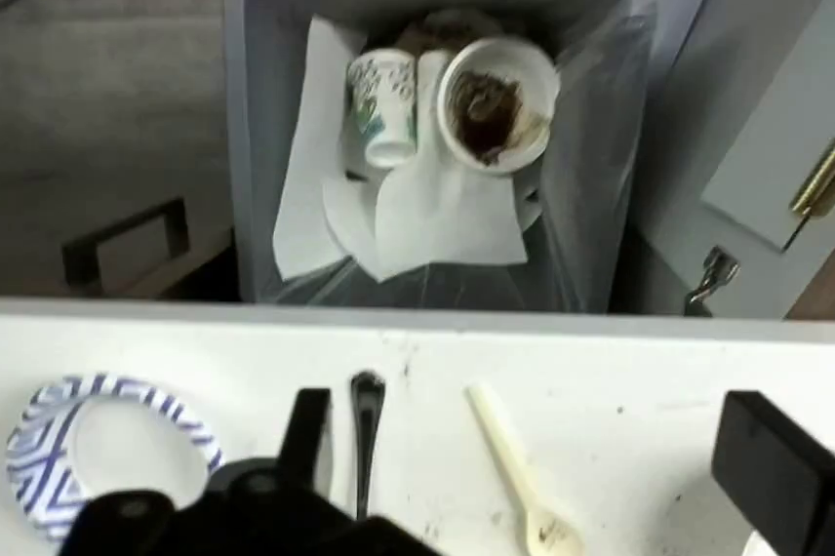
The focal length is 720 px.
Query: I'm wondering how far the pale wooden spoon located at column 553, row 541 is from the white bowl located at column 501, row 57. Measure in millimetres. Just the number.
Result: 617
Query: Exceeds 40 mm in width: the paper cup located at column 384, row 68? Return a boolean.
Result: true
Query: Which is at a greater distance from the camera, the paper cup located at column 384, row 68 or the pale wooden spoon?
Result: paper cup
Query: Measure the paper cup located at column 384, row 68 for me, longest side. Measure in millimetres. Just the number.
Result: 137
